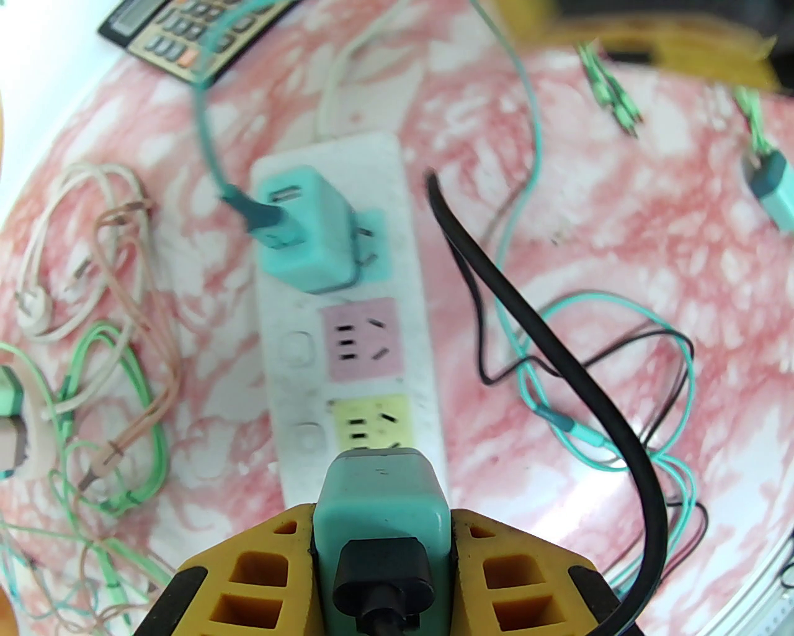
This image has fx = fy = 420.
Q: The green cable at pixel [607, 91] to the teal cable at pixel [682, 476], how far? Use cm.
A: 23 centimeters.
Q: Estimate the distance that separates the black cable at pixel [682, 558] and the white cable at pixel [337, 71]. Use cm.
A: 38 centimeters.
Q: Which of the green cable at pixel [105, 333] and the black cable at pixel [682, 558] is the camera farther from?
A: The green cable.
